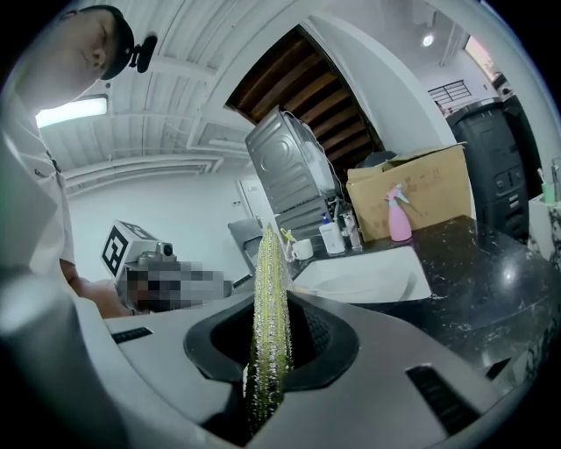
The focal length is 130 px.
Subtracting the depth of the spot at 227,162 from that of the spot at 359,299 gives -2268 mm.
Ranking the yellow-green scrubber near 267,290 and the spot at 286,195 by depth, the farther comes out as the spot at 286,195.
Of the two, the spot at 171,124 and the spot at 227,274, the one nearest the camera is the spot at 171,124.
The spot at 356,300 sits 276 mm from the camera.
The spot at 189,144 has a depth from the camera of 1518 mm.
